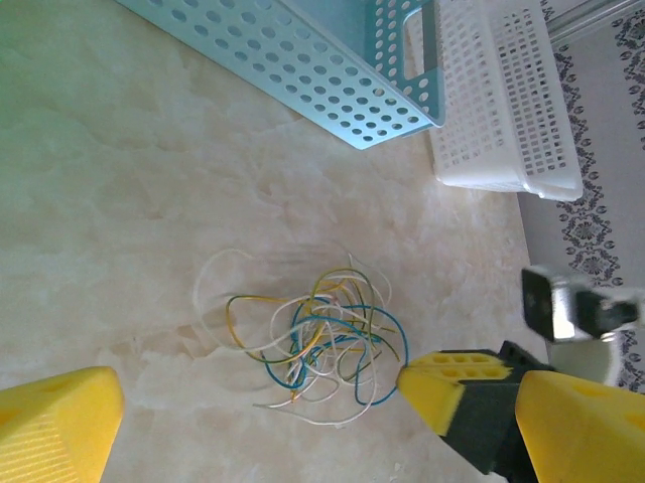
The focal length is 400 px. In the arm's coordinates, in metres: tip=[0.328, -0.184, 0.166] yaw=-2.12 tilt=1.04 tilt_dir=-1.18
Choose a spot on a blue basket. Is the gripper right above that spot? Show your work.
Blue basket: pixel (303, 60)
Spot straight below the gripper: (103, 378)
Offset right in the image ≈ 0.072 m
Offset up in the image ≈ 0.204 m
Image right, in the arm's axes = (cos(yaw), sin(yaw)) = (cos(-2.12), sin(-2.12)) = (-0.522, -0.853)
Image up, in the arm's axes = (-sin(yaw), cos(yaw)) = (0.853, -0.522)
Move = offset right * image right + offset up * image up = 0.072 * (-0.522, -0.853) + 0.204 * (0.853, -0.522) = (0.136, -0.168) m
Target = tip + move = (0.328, -0.184) + (0.136, -0.168) = (0.464, -0.352) m
Distance to move = sqrt(0.136^2 + (-0.168)^2) = 0.216 m
Lined up (within 0.02 m)? 0.216 >= 0.02, so no
